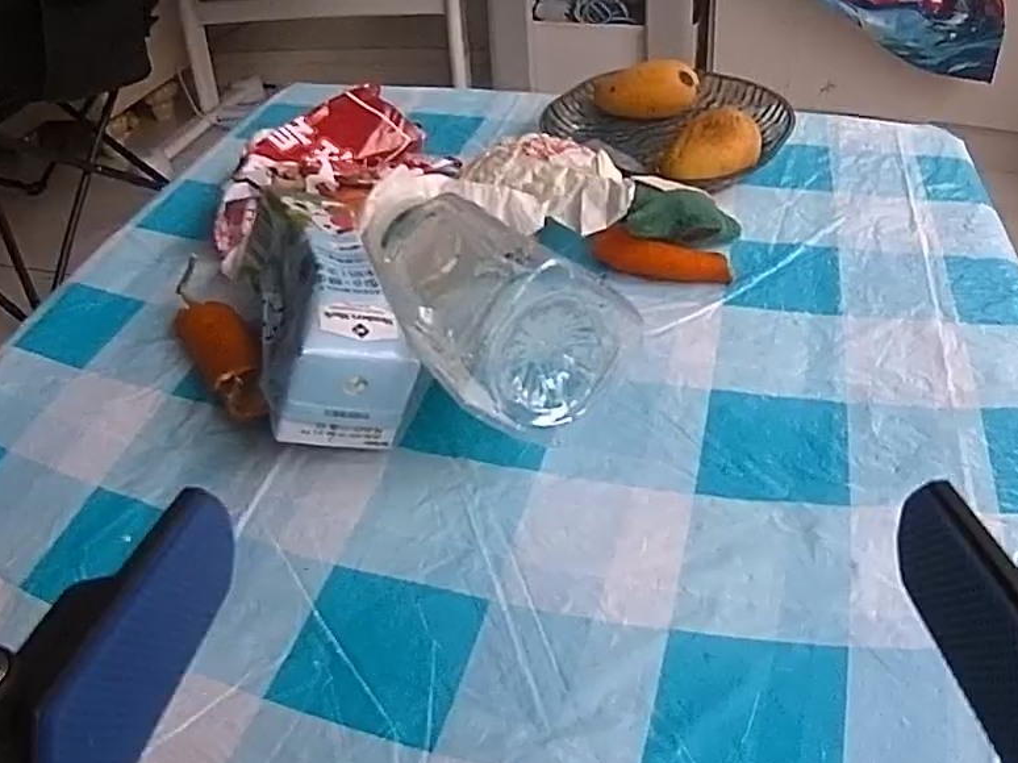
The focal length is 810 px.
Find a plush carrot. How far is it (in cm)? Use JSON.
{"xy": [618, 247], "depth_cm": 37.6}
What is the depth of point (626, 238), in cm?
37.5
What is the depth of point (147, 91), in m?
1.511
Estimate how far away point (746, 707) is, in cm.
19.9
